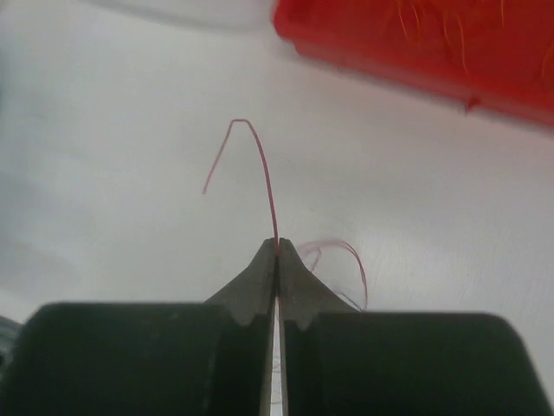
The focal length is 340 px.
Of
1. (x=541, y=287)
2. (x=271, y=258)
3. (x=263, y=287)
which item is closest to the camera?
(x=263, y=287)

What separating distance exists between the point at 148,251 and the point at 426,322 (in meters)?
0.425

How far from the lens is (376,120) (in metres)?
0.384

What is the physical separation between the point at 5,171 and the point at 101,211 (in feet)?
0.519

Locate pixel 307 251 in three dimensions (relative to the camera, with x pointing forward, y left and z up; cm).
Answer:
(38.8, -3.4, -4.5)

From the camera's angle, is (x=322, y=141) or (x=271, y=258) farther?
(x=322, y=141)

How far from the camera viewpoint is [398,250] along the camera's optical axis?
37.3cm

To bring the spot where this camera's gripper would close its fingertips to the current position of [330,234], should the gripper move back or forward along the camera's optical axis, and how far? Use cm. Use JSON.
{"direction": "forward", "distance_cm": 23.6}

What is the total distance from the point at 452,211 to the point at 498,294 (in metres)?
0.098

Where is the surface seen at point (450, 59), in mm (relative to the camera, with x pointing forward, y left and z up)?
(367, -189, 168)

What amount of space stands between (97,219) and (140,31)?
0.825ft

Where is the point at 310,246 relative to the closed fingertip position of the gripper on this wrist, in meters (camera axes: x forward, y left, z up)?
(0.239, -0.038, -0.021)

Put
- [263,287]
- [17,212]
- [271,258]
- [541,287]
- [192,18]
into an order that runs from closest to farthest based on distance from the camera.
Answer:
[263,287]
[271,258]
[541,287]
[192,18]
[17,212]

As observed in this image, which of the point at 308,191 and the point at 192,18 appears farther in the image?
the point at 192,18

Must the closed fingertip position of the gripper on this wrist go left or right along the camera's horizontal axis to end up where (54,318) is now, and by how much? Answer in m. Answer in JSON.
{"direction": "left", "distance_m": 0.022}

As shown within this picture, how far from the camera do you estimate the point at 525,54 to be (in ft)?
1.169

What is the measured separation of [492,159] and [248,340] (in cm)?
40.3

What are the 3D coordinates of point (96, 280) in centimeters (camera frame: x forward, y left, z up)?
(42.7, 23.2, -8.6)

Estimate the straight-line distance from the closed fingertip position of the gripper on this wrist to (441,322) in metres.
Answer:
0.118

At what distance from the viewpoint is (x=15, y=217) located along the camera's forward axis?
0.451 meters

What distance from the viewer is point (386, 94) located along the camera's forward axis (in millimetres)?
384

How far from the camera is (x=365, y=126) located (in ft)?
1.266

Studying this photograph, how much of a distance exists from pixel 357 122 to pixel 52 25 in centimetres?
43.6

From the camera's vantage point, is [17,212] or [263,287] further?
[17,212]

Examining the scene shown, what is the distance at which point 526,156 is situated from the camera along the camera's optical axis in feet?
1.172

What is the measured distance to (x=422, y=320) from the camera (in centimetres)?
3.4

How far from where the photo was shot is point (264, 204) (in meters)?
0.399
